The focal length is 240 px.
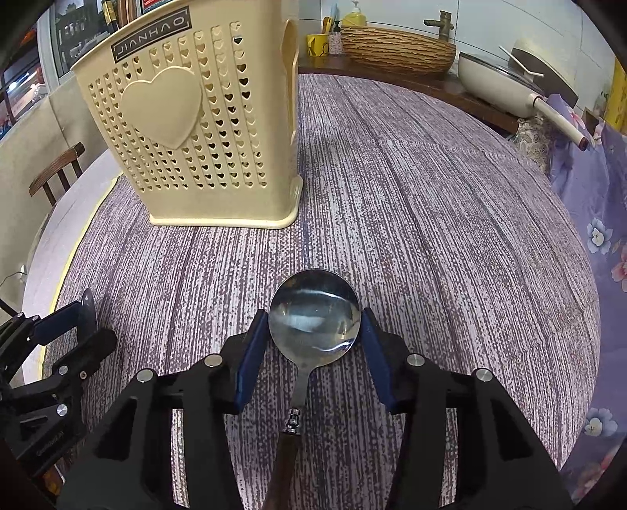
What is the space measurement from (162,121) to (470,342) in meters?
0.216

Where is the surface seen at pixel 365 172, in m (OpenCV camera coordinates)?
(0.046, -0.072, 0.205)

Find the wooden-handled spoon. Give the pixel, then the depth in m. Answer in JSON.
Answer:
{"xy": [314, 326], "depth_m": 0.110}

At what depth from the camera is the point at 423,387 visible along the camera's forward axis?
0.206 feet

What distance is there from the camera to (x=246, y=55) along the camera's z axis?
0.241ft

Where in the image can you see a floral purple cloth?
(600,220)

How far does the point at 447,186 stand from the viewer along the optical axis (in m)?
0.198

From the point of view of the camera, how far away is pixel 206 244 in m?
0.160

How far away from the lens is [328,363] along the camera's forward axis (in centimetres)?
10.7

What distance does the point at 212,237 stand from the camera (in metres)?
0.164

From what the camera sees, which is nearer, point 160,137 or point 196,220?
point 160,137

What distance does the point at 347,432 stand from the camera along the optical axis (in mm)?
91

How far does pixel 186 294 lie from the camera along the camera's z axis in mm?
137

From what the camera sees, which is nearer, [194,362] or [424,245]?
[194,362]

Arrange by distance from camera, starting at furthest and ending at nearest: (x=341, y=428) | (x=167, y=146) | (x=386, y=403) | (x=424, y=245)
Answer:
(x=424, y=245)
(x=167, y=146)
(x=341, y=428)
(x=386, y=403)

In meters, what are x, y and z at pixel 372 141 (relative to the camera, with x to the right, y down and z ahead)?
(0.064, -0.123, 0.240)

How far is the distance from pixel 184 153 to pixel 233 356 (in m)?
0.114

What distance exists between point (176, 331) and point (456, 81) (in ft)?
3.181

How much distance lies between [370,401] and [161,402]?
0.305 ft
